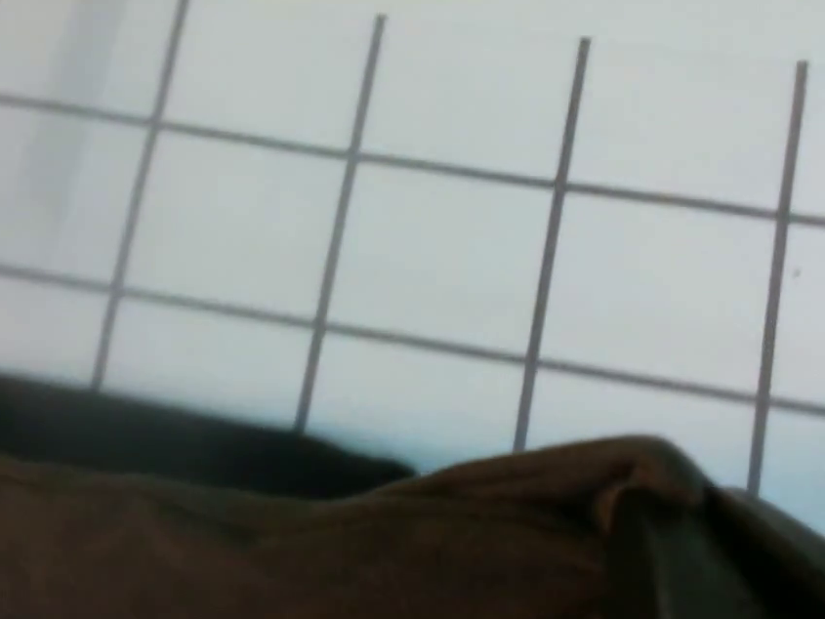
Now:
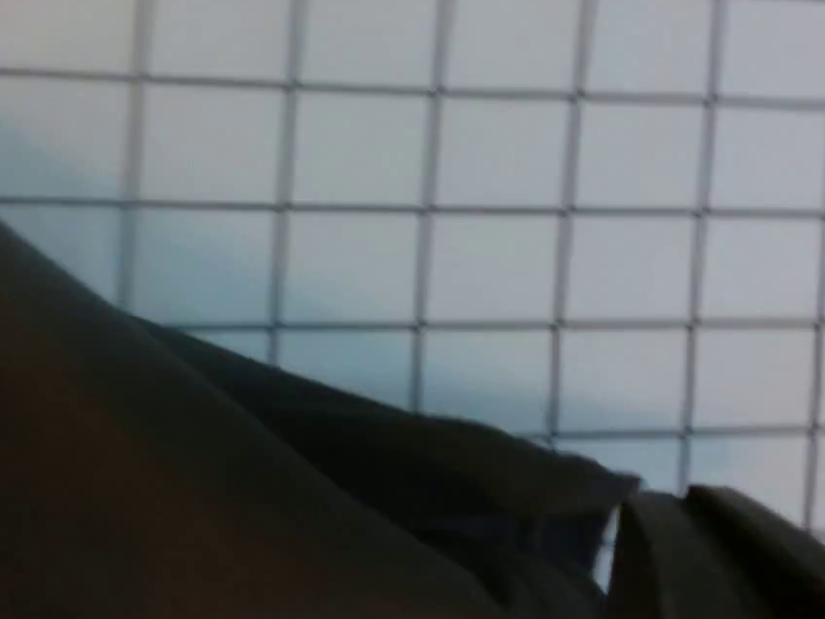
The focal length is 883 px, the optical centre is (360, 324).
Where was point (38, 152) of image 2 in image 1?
out of view
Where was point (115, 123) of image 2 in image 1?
out of view
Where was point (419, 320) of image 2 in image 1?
out of view
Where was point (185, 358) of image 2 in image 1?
out of view
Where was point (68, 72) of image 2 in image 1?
out of view
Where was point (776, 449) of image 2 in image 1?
out of view
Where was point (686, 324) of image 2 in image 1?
out of view
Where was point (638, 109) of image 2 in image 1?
out of view
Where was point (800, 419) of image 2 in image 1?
out of view
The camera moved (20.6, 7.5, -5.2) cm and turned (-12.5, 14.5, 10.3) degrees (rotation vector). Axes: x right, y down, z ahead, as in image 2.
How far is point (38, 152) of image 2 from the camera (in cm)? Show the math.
Same point in image 1: out of view, so can't triangulate
Depth by eye ≈ 25.9 cm
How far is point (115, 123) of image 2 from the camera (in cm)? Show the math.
Same point in image 1: out of view, so can't triangulate
Depth by eye ≈ 26.1 cm
